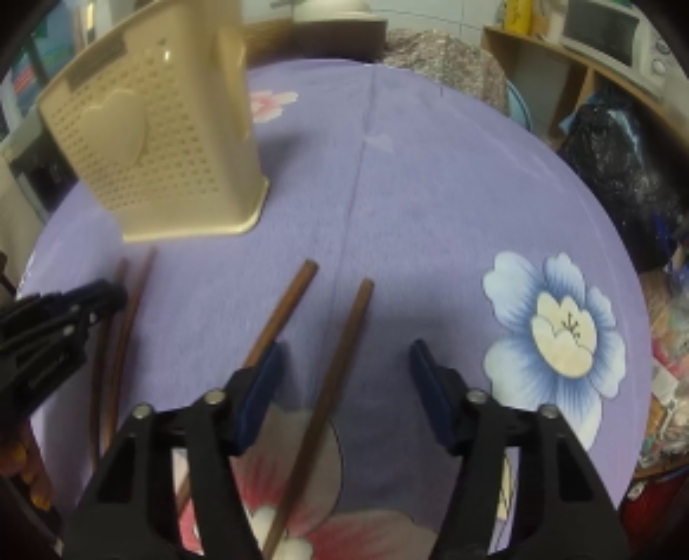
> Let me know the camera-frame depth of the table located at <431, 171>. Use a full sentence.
The table located at <431, 171> has a depth from the camera of 20.3 centimeters.
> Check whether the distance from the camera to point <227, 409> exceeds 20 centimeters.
no
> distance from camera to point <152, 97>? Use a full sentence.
Point <152, 97> lies at roughly 7.7 centimeters from the camera.
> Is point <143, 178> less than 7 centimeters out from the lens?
no
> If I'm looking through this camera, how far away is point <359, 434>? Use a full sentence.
In this image, the depth of point <359, 434> is roughly 10.4 centimeters.
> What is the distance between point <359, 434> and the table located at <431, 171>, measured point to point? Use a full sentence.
In the real scene, point <359, 434> and the table located at <431, 171> are separated by 19.8 centimeters, point to point.
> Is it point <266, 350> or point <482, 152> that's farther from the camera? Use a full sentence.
Between point <266, 350> and point <482, 152>, the one lying at greater depth is point <482, 152>.
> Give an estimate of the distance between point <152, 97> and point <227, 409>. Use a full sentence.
A string stretched from point <152, 97> to point <227, 409> would measure 13.8 centimeters.
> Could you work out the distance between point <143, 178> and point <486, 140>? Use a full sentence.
The vector from point <143, 178> to point <486, 140> has a length of 32.5 centimeters.
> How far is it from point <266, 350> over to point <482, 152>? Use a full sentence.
distance from point <266, 350> to point <482, 152> is roughly 26.7 centimeters
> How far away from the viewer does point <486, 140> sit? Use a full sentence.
The distance from the camera to point <486, 140> comes out to 24.2 centimeters.
